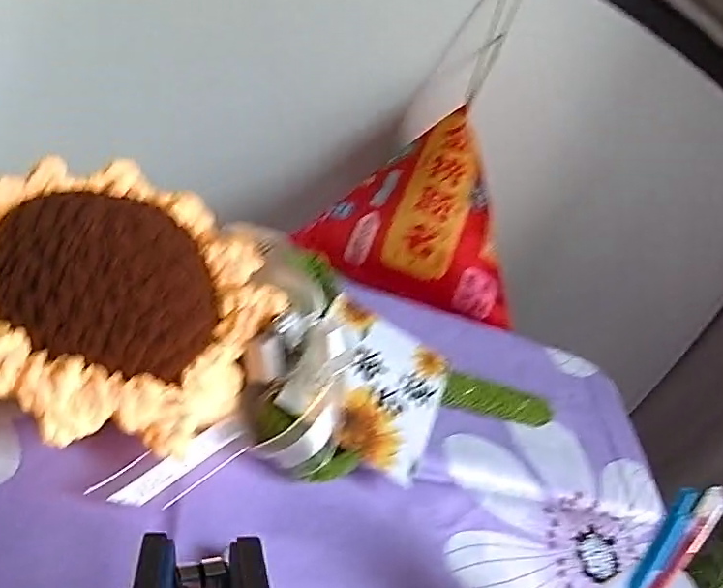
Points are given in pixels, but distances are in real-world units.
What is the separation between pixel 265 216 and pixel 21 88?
0.300 m

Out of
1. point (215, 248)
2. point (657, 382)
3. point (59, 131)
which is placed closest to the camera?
point (215, 248)

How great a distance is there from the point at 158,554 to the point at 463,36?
0.569 m

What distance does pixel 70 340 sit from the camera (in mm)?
251

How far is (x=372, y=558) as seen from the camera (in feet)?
0.959

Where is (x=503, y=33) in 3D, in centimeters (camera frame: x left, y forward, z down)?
(-15.6, 55.6, -26.6)

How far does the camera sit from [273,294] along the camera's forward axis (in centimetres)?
33.6

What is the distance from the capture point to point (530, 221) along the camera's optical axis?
70.2 centimetres

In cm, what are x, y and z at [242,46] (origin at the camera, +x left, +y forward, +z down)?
(10.0, 53.3, -24.2)

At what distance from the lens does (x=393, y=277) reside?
0.536 meters

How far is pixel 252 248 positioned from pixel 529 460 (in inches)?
9.57

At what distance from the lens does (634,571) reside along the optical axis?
23.4cm

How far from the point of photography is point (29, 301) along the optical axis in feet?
0.818

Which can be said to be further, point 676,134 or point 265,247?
point 676,134

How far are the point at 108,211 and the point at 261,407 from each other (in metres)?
0.132

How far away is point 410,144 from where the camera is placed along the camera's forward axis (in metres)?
0.583

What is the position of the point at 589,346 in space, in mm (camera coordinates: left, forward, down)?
(-347, 849, 64)

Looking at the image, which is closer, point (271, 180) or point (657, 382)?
point (271, 180)

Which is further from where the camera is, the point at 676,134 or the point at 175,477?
the point at 676,134

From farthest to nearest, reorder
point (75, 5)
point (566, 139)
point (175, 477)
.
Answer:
1. point (566, 139)
2. point (75, 5)
3. point (175, 477)

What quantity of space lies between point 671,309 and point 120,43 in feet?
2.623

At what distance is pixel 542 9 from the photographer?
542mm

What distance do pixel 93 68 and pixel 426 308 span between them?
0.389 m
